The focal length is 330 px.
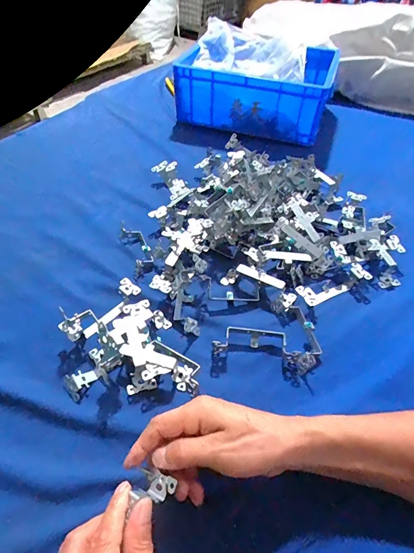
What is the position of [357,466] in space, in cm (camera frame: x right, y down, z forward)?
(13.4, 16.9, 29.8)

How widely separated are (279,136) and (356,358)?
52.5 cm

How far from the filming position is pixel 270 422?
30.3 centimetres

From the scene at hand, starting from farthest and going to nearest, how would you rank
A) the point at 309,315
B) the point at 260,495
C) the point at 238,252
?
the point at 238,252, the point at 309,315, the point at 260,495

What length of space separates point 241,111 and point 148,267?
450 millimetres

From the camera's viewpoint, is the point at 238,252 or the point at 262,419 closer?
the point at 262,419

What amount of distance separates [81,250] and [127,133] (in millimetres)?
362

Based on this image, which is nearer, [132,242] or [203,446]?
[203,446]

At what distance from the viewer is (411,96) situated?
0.83 m

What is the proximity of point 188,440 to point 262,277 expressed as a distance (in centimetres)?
24.6

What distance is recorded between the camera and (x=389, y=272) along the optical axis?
50.1cm

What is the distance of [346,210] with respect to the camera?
557 mm

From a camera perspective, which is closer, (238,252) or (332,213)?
(238,252)

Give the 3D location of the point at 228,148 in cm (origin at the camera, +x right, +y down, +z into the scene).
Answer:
(4.4, -26.6, 69.4)

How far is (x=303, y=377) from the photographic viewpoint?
0.40 m

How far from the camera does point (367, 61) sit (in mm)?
822

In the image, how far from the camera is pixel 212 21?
782 millimetres

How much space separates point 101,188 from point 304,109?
1.448 ft

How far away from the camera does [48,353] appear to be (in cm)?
41.8

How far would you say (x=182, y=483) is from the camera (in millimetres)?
306

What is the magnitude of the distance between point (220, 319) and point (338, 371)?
0.16m

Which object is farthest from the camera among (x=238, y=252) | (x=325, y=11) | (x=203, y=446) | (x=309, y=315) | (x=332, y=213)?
(x=325, y=11)

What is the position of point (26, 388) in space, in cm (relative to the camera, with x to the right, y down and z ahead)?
(-20.9, 12.9, 38.6)
